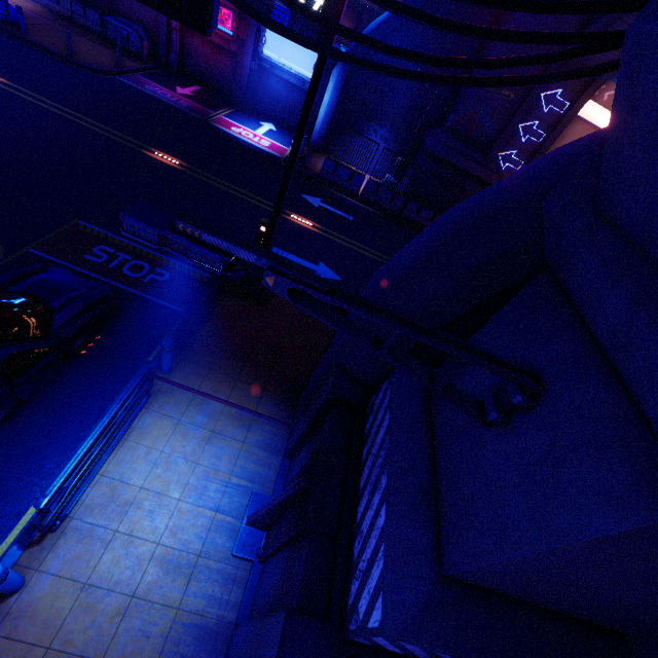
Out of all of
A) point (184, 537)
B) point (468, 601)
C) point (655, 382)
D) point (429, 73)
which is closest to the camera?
point (655, 382)

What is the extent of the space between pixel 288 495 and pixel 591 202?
15.7 ft

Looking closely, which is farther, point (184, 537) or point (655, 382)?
point (184, 537)

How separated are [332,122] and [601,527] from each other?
23375 mm

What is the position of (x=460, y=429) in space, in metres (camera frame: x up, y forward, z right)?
(-1.00, 3.28, 1.31)

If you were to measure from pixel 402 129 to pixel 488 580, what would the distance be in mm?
22775

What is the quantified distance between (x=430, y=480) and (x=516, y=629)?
1.32 m

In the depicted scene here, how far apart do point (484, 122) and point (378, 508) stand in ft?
64.3

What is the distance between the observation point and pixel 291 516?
4.82 meters

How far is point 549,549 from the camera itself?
2018 millimetres

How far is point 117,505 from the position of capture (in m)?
5.63

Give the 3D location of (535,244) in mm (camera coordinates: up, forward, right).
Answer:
(953, 3697, 2317)

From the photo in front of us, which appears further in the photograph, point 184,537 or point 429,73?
point 184,537

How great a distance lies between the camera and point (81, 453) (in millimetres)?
4871

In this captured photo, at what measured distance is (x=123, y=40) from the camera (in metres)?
19.7

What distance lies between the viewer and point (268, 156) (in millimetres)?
18328

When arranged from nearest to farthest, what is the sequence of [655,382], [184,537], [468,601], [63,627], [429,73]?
1. [655,382]
2. [468,601]
3. [429,73]
4. [63,627]
5. [184,537]

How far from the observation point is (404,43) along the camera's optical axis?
17531 millimetres

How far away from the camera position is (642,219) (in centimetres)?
189

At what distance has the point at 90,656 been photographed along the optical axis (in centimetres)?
446

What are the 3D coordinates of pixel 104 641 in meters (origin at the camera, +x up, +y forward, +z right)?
(-4.35, 4.59, -3.13)

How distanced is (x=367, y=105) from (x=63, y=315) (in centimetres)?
2003

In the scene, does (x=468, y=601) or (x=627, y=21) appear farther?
(x=627, y=21)
